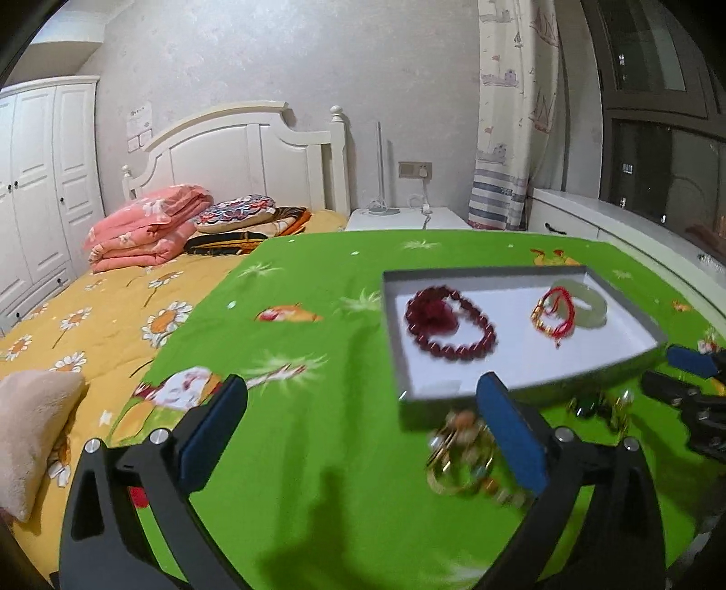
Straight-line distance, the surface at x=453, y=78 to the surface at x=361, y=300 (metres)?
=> approximately 1.406 m
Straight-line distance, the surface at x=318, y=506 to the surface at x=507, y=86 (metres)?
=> approximately 1.350 m
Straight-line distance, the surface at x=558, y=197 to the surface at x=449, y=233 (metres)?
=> approximately 0.528 m
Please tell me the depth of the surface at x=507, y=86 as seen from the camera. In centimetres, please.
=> approximately 79.1 cm
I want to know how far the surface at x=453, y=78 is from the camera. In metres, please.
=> approximately 1.030 m
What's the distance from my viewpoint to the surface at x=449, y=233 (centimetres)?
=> approximately 49.1 cm
